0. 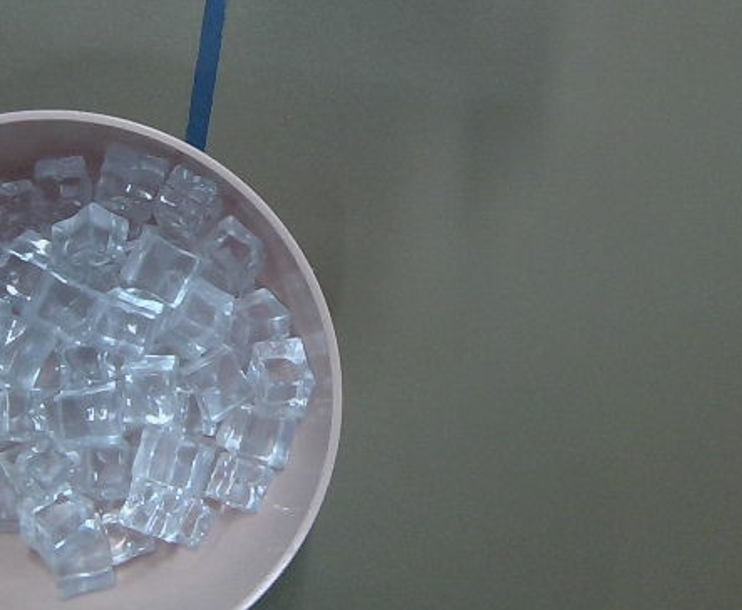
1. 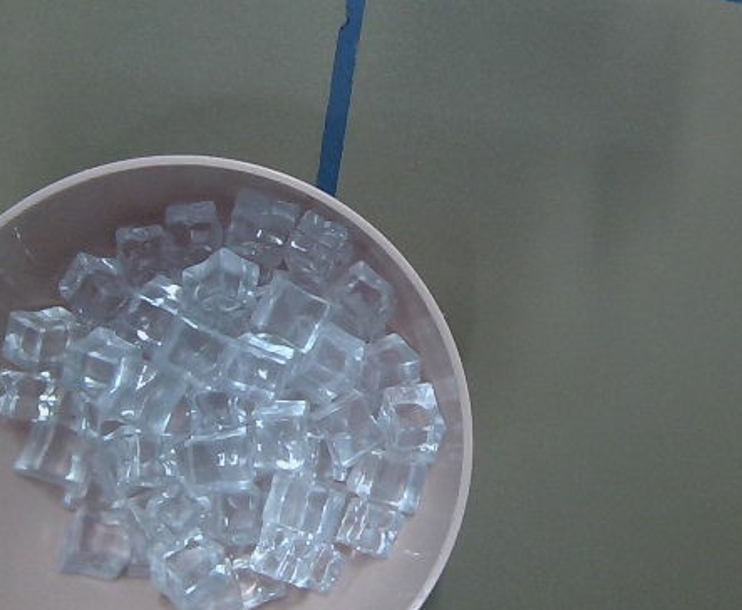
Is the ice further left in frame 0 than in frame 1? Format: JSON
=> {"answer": "yes"}
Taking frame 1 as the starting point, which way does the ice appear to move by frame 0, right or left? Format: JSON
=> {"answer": "left"}
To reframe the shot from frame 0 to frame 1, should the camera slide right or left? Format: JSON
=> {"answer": "left"}
